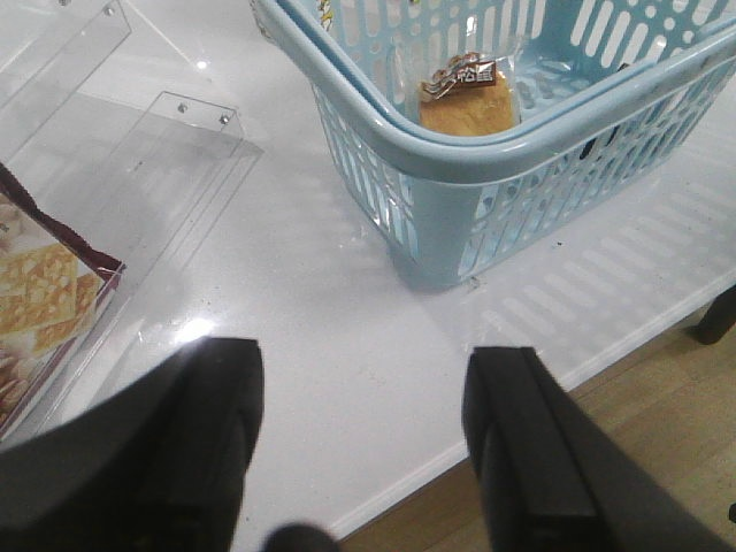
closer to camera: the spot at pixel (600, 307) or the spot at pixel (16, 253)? the spot at pixel (16, 253)
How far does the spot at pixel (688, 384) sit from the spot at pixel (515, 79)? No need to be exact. 1.00m
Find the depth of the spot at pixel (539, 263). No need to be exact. 0.43m
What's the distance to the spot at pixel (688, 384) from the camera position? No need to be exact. 1.24m
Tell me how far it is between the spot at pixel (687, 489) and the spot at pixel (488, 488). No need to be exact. 1.27m
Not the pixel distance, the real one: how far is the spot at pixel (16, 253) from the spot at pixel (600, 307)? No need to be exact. 0.40m
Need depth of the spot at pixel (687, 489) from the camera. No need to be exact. 1.12m
